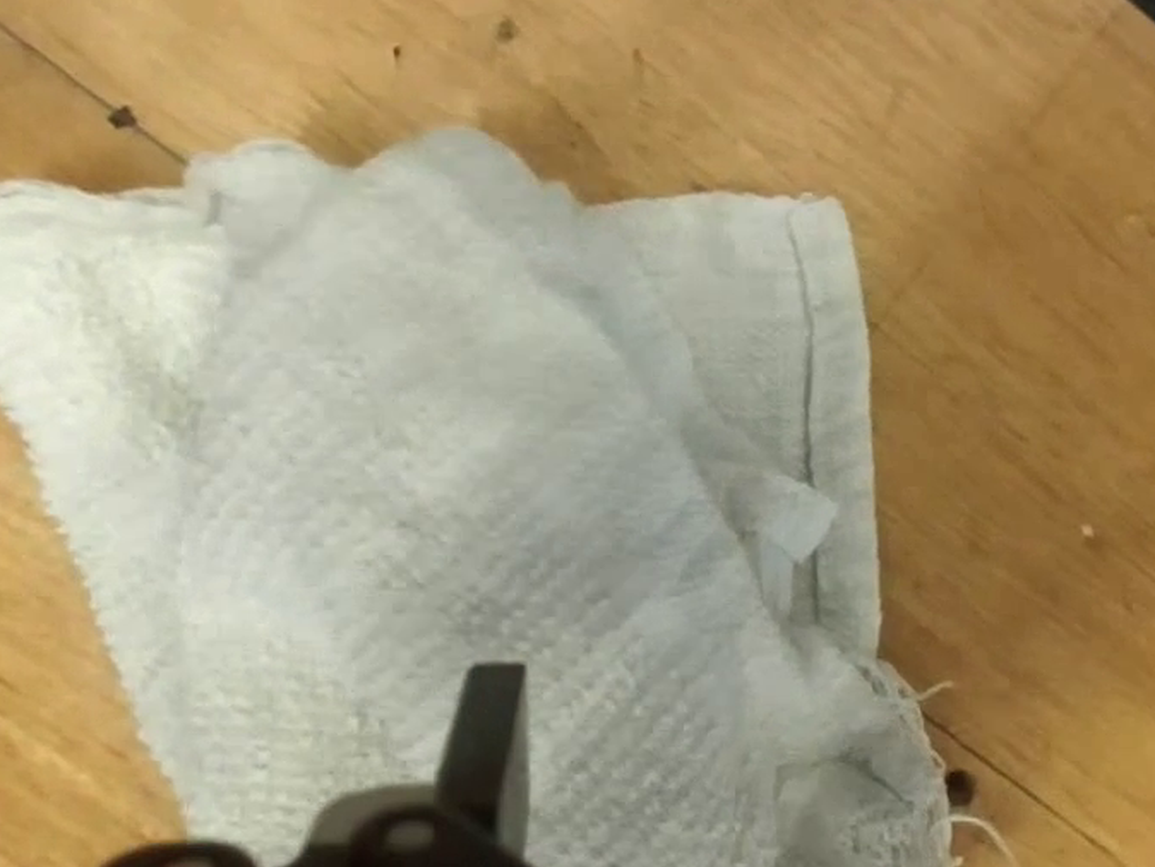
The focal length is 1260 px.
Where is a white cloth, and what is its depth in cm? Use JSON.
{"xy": [439, 413], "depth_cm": 21.2}
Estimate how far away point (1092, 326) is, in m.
0.27
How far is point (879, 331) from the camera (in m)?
0.27
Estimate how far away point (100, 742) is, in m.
0.28
